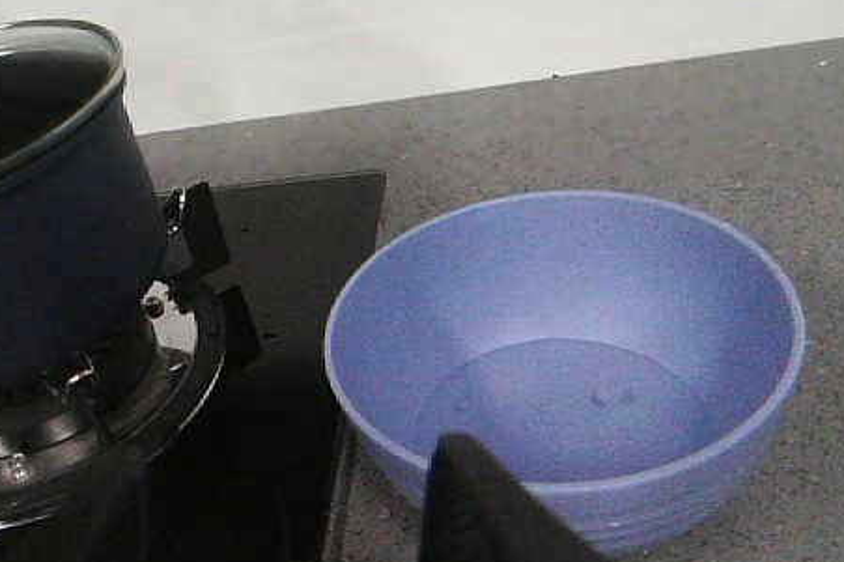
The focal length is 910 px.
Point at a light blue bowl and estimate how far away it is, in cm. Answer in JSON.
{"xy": [611, 337], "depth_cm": 36.4}
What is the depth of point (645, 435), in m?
0.328
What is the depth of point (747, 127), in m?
0.492
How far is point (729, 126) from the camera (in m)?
0.498
